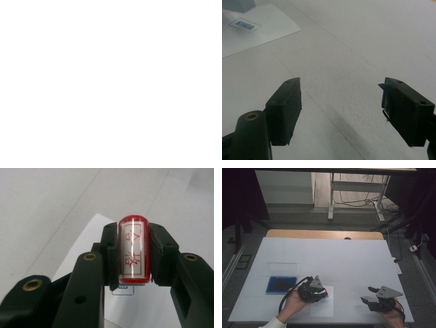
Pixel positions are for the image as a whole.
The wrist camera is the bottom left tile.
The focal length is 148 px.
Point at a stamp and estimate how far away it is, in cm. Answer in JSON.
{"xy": [133, 250], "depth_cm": 10.0}
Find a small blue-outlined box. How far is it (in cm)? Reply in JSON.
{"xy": [123, 290], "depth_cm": 15.9}
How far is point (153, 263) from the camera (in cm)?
9.6
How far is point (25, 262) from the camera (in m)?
0.167
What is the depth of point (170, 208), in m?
0.198
